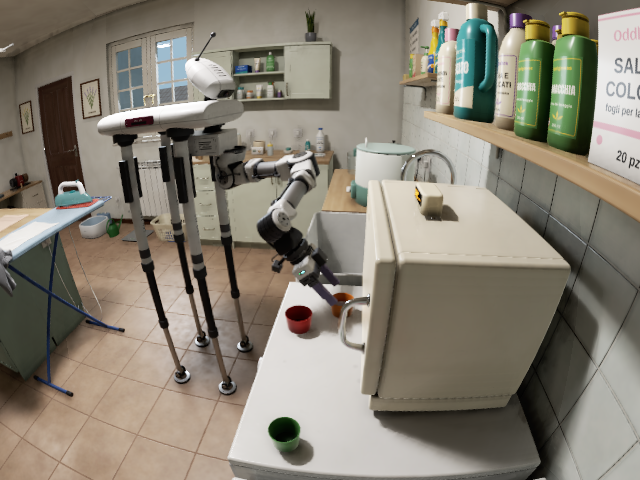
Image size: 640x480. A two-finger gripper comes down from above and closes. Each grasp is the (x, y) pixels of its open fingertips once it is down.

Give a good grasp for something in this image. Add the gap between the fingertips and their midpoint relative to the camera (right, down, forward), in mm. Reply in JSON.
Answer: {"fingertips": [[284, 438], [292, 460]], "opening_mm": 47, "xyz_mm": [-54, 355, 485]}

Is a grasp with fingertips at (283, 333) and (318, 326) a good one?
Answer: Yes

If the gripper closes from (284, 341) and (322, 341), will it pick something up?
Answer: No

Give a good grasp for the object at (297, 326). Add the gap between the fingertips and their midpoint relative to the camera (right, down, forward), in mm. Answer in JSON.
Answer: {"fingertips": [[281, 329], [317, 328]], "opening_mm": 90, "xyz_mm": [-50, 217, 787]}

